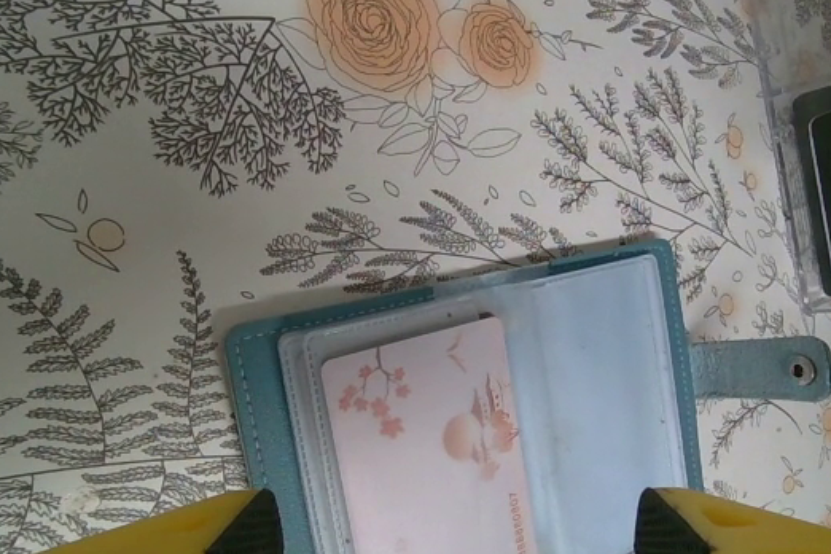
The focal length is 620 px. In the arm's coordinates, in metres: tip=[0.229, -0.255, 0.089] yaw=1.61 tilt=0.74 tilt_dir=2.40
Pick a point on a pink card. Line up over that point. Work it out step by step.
Pink card: at (433, 465)
Going straight down, the gripper lands at: (312, 448)
Error right in the picture ≈ 0.033 m
Error up in the picture ≈ -0.008 m
Picture right, in the arm's axes = (cos(yaw), sin(yaw)) = (cos(1.61), sin(1.61)) = (-0.039, 0.999)
Picture up, in the arm's axes = (-sin(yaw), cos(yaw)) = (-0.999, -0.039)
Move = error right × picture right + error up × picture up = 0.033 × (-0.039, 0.999) + (-0.008) × (-0.999, -0.039) = (0.007, 0.033) m
Target = tip + move = (0.229, -0.255) + (0.007, 0.033) = (0.236, -0.222) m
Distance to move = √(0.007² + 0.033²) = 0.034 m
Lined up before moving (within 0.02 m)? 0.034 ≥ 0.02, so no
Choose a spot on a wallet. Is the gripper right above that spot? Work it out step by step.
Wallet: at (253, 417)
Going straight down, the gripper lands at: (312, 448)
Error right in the picture ≈ -0.012 m
Error up in the picture ≈ 0.007 m
Picture right, in the arm's axes = (cos(yaw), sin(yaw)) = (cos(1.61), sin(1.61)) = (-0.039, 0.999)
Picture up, in the arm's axes = (-sin(yaw), cos(yaw)) = (-0.999, -0.039)
Move = error right × picture right + error up × picture up = -0.012 × (-0.039, 0.999) + 0.007 × (-0.999, -0.039) = (-0.007, -0.012) m
Target = tip + move = (0.229, -0.255) + (-0.007, -0.012) = (0.222, -0.267) m
Distance to move = √((-0.007)² + (-0.012)²) = 0.014 m
Lined up (within 0.02 m)? 0.014 < 0.02, so yes
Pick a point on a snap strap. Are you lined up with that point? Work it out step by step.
Snap strap: at (760, 370)
Going straight down, the gripper lands at: (312, 448)
Error right in the picture ≈ 0.154 m
Error up in the picture ≈ 0.011 m
Picture right, in the arm's axes = (cos(yaw), sin(yaw)) = (cos(1.61), sin(1.61)) = (-0.039, 0.999)
Picture up, in the arm's axes = (-sin(yaw), cos(yaw)) = (-0.999, -0.039)
Move = error right × picture right + error up × picture up = 0.154 × (-0.039, 0.999) + 0.011 × (-0.999, -0.039) = (-0.017, 0.153) m
Target = tip + move = (0.229, -0.255) + (-0.017, 0.153) = (0.212, -0.102) m
Distance to move = √((-0.017)² + 0.153²) = 0.154 m
Lined up (within 0.02 m)? 0.154 ≥ 0.02, so no
